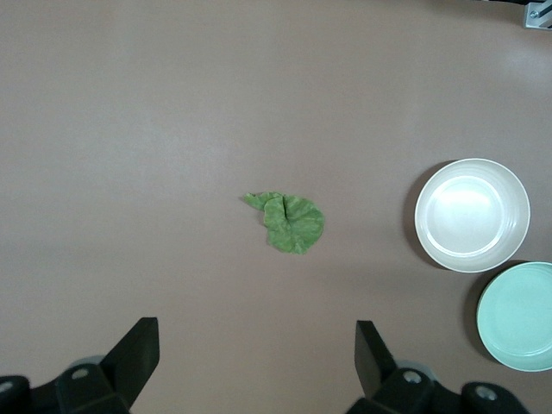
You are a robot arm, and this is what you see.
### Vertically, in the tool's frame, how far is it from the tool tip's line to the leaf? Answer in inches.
Up: 0.2 in.

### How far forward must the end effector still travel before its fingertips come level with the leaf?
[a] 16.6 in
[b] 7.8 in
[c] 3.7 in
a

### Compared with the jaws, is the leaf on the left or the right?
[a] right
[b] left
a

